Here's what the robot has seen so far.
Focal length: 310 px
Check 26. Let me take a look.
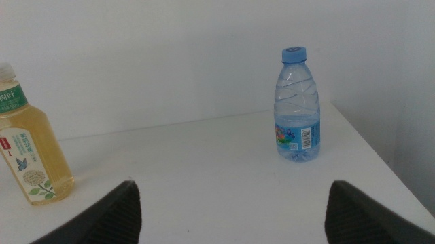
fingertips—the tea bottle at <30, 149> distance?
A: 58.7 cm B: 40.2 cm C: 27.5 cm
B
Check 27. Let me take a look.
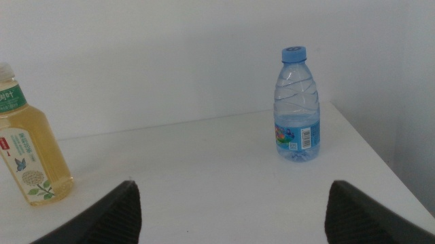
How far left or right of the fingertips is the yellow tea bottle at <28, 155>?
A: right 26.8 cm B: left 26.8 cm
B
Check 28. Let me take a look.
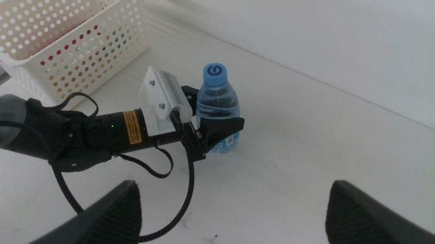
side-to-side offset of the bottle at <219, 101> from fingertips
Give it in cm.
Left 0.6 cm
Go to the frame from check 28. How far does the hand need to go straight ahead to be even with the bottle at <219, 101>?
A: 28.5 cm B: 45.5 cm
A
